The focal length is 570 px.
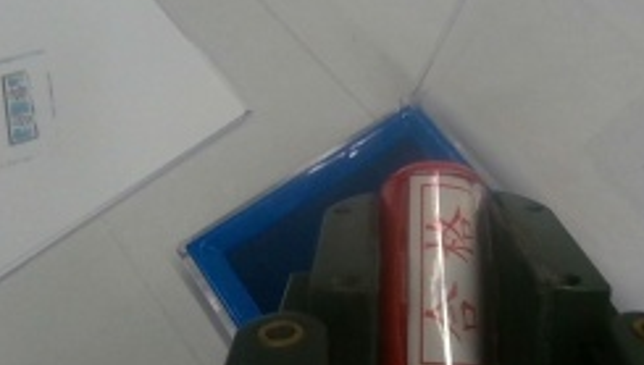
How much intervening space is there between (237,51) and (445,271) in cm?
14.8

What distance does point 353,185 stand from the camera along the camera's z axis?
0.171 meters

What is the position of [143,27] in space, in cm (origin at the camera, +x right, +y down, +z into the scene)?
(-6.5, -5.7, 22.2)

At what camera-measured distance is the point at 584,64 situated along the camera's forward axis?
0.663ft

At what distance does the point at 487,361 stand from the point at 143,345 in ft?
0.379

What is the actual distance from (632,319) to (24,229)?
7.03 inches

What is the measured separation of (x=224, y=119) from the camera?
0.661 ft

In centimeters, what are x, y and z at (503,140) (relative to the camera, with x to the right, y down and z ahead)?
(6.2, -1.4, 19.1)

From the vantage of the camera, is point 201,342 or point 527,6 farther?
point 527,6

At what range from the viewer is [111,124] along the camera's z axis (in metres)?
0.204

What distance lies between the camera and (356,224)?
96 mm

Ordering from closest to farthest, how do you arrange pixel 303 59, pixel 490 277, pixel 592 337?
pixel 592 337
pixel 490 277
pixel 303 59

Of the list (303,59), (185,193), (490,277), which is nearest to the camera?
(490,277)

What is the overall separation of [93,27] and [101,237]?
8.4 centimetres

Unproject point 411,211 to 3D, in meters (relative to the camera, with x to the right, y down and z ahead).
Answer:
(0.016, 0.005, 0.099)

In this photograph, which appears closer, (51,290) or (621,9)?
(51,290)

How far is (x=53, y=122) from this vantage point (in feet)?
0.674

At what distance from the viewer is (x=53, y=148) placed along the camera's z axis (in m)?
0.201

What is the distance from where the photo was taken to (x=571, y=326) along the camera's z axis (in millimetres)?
70

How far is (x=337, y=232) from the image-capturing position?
93 mm

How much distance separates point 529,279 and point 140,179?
5.80 inches

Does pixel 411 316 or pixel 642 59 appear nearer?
pixel 411 316

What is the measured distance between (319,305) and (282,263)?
86 mm
